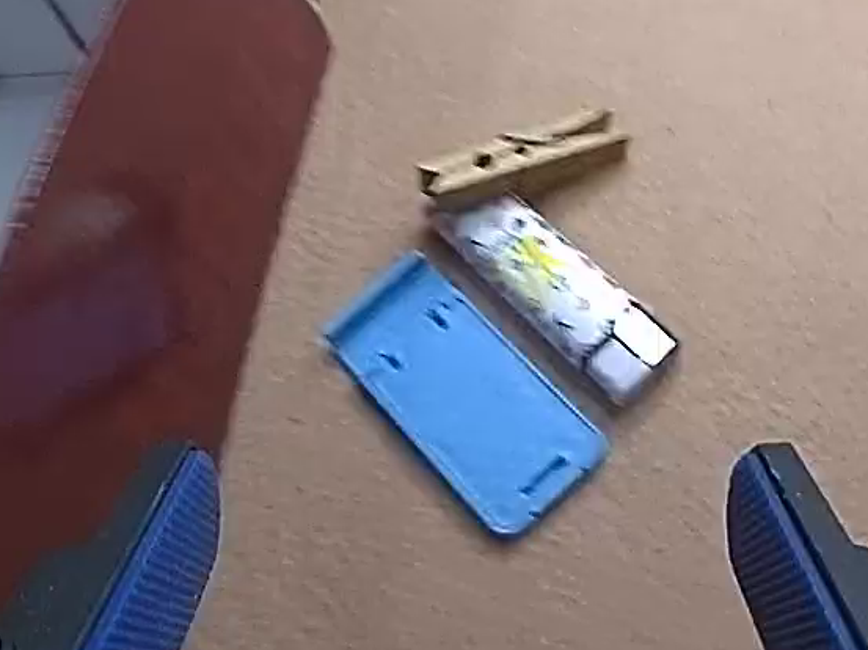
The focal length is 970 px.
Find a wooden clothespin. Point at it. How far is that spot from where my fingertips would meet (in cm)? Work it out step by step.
Where the fingertips would meet: pixel (477, 474), depth ≈ 12.9 cm
Wooden clothespin: pixel (547, 154), depth ≈ 26.7 cm
Ahead = object depth - fingertip depth = 26.7 - 12.9 = 13.8 cm
Right of the fingertips ≈ 2.0 cm
Down from the fingertips ≈ -5.1 cm
Distance = √(ahead² + right² + down²) = √(13.8² + 2.0² + (-5.1)²) = 14.8 cm
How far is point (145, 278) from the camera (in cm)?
22.5
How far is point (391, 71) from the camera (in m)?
0.319
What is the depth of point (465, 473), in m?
0.239
